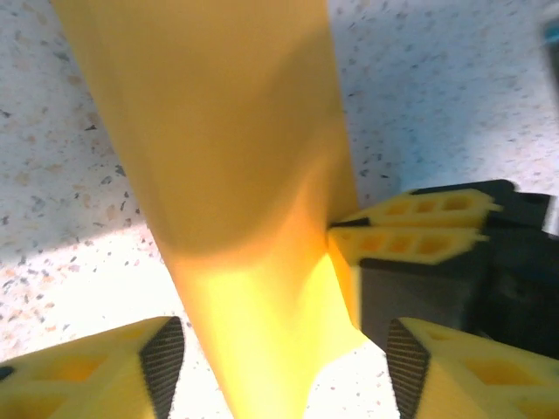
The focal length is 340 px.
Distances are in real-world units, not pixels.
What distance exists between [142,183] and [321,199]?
0.071 metres

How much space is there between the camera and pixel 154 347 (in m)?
0.075

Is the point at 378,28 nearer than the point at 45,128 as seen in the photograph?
No

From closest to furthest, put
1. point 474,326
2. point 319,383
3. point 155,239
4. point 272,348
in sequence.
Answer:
point 474,326, point 155,239, point 272,348, point 319,383

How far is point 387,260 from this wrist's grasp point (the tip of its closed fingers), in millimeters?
42

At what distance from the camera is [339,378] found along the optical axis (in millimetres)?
191

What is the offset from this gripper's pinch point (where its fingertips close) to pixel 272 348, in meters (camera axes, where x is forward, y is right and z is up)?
(0.058, -0.004, -0.028)

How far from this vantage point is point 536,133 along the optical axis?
0.191m

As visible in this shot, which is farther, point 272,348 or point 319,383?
point 319,383

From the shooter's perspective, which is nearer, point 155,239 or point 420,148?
point 155,239

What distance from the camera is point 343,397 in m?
0.198

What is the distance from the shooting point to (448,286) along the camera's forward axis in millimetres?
93

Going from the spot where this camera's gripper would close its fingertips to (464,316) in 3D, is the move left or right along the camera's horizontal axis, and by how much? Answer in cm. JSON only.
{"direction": "right", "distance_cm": 5.1}

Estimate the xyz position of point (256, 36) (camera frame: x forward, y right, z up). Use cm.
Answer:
(11.1, -0.8, 5.7)

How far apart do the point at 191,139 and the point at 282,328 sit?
0.298 feet

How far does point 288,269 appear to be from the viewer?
0.144 meters

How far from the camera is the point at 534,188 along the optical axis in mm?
207

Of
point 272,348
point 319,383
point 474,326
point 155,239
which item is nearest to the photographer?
point 474,326

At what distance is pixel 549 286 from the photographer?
3.22 inches

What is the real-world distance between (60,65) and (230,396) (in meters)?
0.148

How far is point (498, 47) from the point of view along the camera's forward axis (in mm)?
159

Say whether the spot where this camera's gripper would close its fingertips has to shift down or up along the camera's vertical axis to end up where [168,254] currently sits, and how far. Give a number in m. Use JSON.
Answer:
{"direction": "up", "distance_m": 0.018}

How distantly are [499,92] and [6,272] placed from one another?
0.726 ft

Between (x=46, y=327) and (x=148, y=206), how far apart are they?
0.057 meters

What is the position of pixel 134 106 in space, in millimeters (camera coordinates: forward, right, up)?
(102, -44, 31)

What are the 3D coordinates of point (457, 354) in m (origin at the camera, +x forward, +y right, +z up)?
(0.068, 0.036, -0.029)

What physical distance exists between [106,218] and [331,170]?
88 mm
